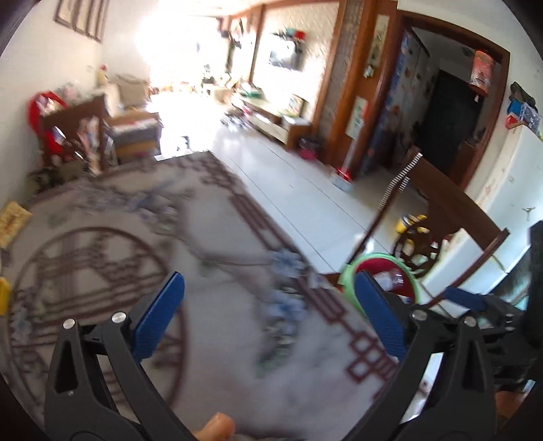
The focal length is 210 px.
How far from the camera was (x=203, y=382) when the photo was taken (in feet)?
0.635

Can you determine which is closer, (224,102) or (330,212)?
(330,212)

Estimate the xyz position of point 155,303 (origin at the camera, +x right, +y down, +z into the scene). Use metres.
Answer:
(-0.053, 0.042, 0.079)

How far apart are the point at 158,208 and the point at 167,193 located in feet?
0.185

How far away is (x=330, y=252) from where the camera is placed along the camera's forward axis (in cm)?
143.2

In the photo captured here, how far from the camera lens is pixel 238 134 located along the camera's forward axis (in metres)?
2.848

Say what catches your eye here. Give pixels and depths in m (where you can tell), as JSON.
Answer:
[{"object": "yellowish packet", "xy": [11, 220]}, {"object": "bottle", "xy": [390, 281], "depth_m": 0.493}, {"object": "patterned tablecloth", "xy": [217, 339], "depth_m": 0.247}, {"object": "bin", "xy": [349, 275], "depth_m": 0.479}]

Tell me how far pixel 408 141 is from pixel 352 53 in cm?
186.3

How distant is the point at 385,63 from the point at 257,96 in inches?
94.87

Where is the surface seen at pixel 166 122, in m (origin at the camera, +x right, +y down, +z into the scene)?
(-1.634, -1.433, 2.799)

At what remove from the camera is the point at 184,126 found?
279.5 cm

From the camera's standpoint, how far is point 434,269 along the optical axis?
122.3 cm

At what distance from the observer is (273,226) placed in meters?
0.439

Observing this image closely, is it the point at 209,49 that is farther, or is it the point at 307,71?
the point at 209,49

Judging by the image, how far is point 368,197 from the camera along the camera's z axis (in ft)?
6.979

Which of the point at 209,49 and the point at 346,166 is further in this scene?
the point at 209,49

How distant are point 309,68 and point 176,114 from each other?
2.388 m

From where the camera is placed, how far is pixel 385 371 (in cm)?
22.2
